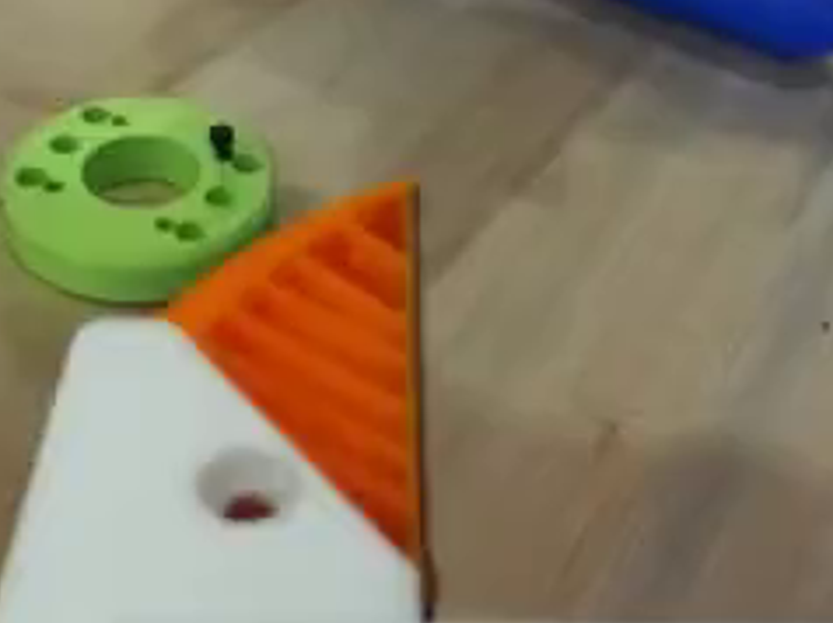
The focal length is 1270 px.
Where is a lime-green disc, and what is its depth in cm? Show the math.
Position in the image: (134, 180)
Endpoints: (1, 201), (271, 201)
Apparent size = 271 − 1 = 270 px
True size ≈ 8.4 cm
Distance from the camera = focal length × true size ÷ apparent size = 1270 × 8.4 ÷ 270 = 39.5 cm
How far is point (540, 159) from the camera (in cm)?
48.3
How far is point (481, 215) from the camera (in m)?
0.452
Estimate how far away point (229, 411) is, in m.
0.143
